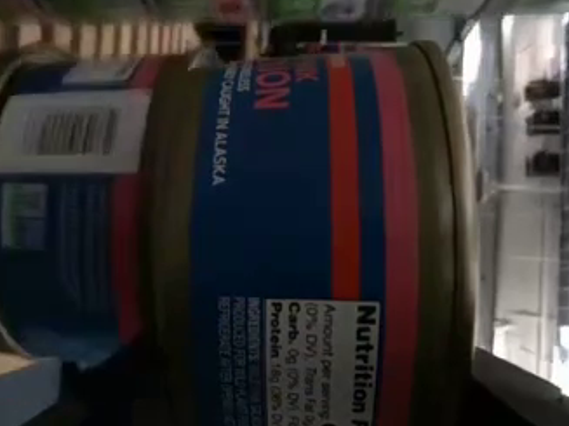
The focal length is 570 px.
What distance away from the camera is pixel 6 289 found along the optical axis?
11.3cm

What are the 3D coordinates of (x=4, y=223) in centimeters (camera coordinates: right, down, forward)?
(-5.6, 0.2, 11.0)

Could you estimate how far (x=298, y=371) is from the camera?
0.083m

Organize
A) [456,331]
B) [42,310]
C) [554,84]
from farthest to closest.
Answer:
[554,84]
[42,310]
[456,331]

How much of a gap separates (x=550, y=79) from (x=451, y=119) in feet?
14.989

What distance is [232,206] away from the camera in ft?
0.271

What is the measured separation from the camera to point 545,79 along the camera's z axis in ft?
13.734

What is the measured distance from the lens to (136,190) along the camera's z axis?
10.6 cm

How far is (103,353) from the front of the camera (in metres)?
0.119

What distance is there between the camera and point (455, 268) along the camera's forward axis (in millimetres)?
79

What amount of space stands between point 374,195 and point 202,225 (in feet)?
0.083

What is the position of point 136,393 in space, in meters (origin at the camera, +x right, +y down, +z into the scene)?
(-0.019, 0.024, 0.071)

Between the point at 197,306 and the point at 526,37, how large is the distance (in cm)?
473.9

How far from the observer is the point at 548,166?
411.8 cm

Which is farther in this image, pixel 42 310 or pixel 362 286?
pixel 42 310

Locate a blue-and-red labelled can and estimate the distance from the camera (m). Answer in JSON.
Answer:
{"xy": [296, 251], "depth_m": 0.080}

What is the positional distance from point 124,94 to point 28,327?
5.4 cm

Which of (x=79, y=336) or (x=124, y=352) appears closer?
(x=124, y=352)
